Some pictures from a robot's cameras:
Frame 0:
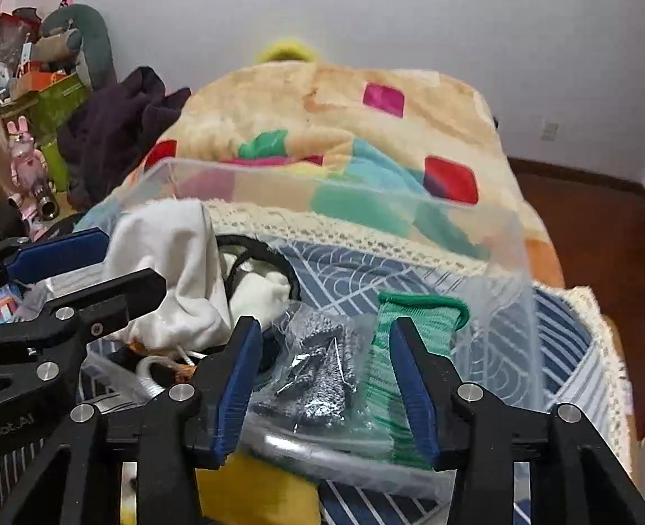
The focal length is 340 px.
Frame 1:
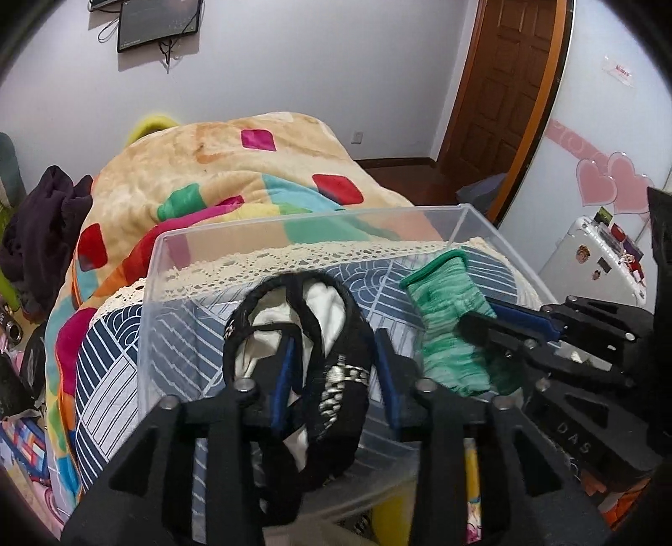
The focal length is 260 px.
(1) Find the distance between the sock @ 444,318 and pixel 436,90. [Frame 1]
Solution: 215.4 centimeters.
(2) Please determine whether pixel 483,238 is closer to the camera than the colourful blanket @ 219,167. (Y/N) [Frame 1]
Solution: Y.
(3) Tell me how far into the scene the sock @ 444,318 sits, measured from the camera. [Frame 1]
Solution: 16.0 centimeters.
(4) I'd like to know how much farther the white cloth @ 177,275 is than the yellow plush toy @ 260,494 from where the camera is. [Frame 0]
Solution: 6.9 centimeters.
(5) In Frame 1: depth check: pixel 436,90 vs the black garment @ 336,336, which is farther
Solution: Pixel 436,90.
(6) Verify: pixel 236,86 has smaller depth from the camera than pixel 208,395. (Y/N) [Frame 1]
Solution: N.
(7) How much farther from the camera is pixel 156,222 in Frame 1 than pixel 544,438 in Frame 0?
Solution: 31.2 centimeters.
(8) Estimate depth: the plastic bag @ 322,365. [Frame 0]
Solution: 15.3 centimeters.
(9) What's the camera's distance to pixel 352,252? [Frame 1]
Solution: 24.7 centimeters.
